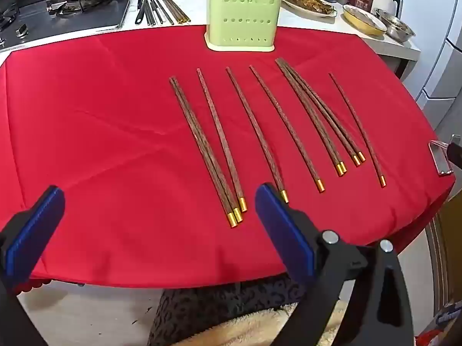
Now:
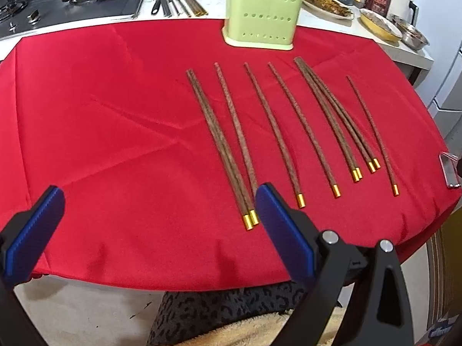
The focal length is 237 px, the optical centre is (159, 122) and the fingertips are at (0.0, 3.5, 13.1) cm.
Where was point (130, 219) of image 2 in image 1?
[122, 222]
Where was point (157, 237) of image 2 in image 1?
[148, 237]
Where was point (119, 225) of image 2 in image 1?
[111, 227]
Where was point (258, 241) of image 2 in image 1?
[247, 238]
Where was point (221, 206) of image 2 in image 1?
[207, 205]
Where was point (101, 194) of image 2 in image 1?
[92, 199]
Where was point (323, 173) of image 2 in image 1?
[306, 169]
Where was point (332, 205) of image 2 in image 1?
[317, 199]
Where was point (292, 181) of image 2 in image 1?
[275, 179]
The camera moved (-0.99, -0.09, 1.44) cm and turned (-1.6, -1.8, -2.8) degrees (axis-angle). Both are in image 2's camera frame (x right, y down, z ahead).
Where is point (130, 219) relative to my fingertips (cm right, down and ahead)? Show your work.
In image 1: (122, 222)
Lens distortion: small
Without the rotation = (122, 222) rotated by (1.6, 1.8, 2.8) degrees = (125, 212)
Disparity in y = 212 − 219 = -7 px, too small to triangulate
Estimated depth ≈ 22.5 cm
Right of the camera ≈ -2.9 cm
Down from the camera ≈ 9.9 cm
From the fingertips = (right, down, depth) − fingertips = (-2.9, 9.9, 22.5) − (0.0, 3.5, 13.1) = (-2.9, 6.4, 9.4) cm
Would closing now pinch that exact spot? no
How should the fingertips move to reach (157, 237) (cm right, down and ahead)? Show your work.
In image 1: (148, 237)
Lens distortion: too large to triangulate
Estimated depth ≈ 21.2 cm
Right of the camera ≈ -0.2 cm
Down from the camera ≈ 11.2 cm
From the fingertips = (right, down, depth) − fingertips = (-0.2, 11.2, 21.2) − (0.0, 3.5, 13.1) = (-0.2, 7.7, 8.1) cm
Would closing now pinch that exact spot? no
